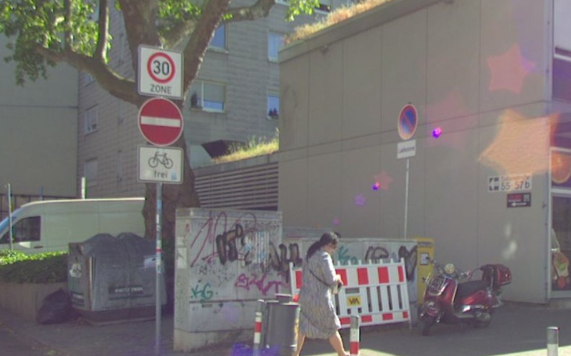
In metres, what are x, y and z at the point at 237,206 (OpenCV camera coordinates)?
(-1.69, 0.98, 25.05)

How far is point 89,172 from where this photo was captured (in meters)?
39.9

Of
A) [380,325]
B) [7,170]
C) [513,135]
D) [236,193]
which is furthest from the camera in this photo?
[7,170]

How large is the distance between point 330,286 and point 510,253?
799 cm

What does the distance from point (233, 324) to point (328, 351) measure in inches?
77.4

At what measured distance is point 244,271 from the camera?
9.48 meters

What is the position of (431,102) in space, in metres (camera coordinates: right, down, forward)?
(3.41, -1.69, 16.80)

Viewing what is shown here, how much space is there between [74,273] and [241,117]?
20.2 m

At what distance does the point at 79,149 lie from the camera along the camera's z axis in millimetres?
41056

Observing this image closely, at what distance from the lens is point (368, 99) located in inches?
742

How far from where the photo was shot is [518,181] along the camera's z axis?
47.6 ft

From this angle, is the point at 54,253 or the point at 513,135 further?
the point at 54,253

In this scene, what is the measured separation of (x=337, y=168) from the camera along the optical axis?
1986 centimetres

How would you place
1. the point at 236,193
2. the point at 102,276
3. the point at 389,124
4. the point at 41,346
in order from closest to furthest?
the point at 41,346 < the point at 102,276 < the point at 389,124 < the point at 236,193

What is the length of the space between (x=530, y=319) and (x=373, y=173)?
20.6ft

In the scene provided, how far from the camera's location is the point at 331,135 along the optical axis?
66.2 ft

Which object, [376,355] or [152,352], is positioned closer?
[376,355]

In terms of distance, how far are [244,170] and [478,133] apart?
418 inches

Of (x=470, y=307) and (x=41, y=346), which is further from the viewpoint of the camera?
(x=41, y=346)

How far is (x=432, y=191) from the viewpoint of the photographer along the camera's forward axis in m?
16.5

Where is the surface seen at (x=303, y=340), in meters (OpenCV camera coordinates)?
(0.18, 1.51, 6.75)

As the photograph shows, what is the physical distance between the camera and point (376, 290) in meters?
10.8

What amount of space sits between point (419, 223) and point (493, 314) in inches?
248
